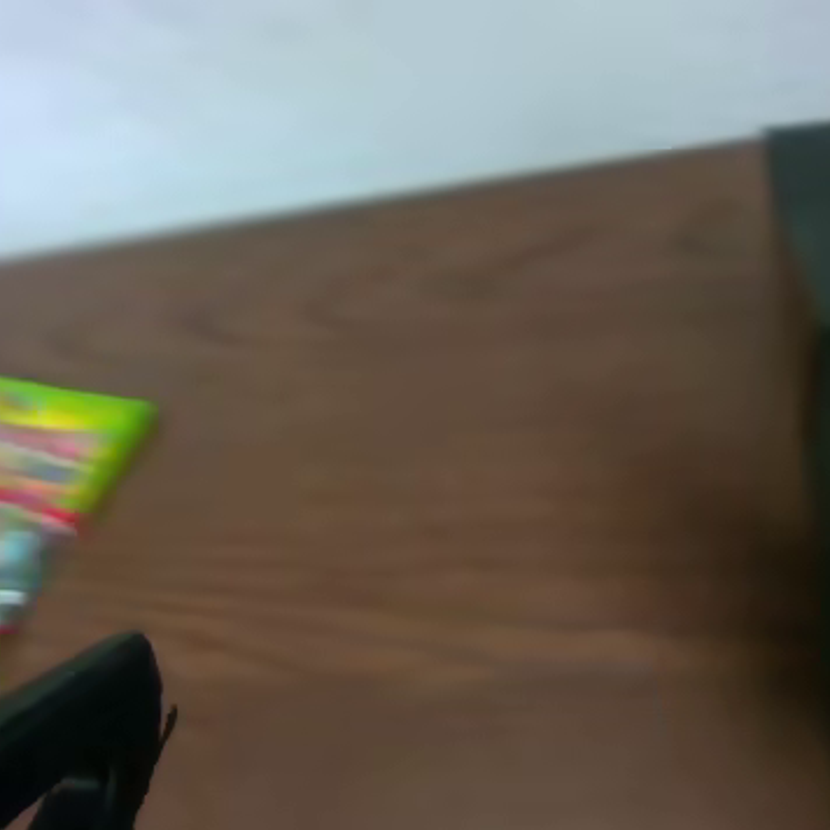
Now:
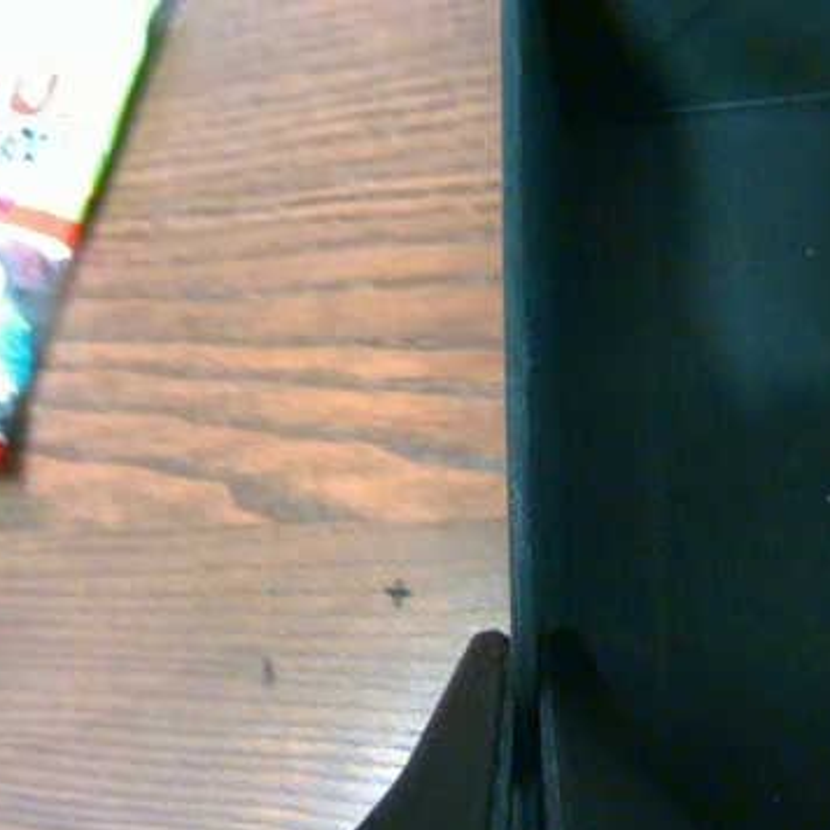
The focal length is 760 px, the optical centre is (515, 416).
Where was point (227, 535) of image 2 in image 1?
hidden
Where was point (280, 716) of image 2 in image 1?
hidden
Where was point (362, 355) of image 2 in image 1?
[198, 594]
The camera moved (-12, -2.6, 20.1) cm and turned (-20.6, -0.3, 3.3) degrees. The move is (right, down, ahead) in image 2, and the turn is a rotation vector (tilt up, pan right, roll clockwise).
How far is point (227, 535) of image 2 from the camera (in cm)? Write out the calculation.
Same point in image 1: hidden, so can't triangulate
Depth by eye ≈ 19.4 cm
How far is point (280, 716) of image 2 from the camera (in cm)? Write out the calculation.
Same point in image 1: hidden, so can't triangulate
Depth by eye ≈ 17.9 cm
